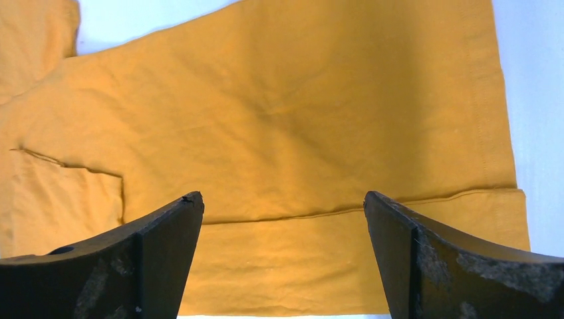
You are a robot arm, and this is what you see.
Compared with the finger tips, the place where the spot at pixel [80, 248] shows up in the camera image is lower.
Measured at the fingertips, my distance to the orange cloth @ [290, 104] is 0.139 m.
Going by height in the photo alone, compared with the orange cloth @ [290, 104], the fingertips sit lower.
